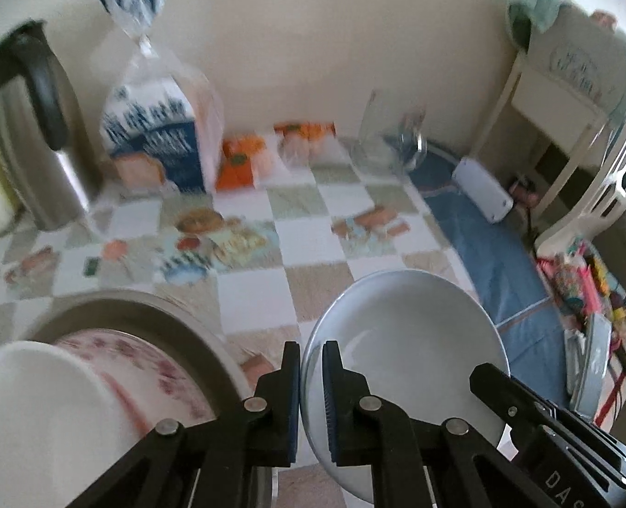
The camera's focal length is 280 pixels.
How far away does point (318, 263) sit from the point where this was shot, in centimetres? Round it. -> 29 centimetres.
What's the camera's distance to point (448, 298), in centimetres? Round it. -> 15 centimetres.
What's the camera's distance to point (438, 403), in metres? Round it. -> 0.14 metres.
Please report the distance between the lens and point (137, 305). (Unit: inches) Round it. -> 7 inches.
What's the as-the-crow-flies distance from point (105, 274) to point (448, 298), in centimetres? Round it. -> 31 centimetres.
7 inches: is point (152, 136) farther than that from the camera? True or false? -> True.
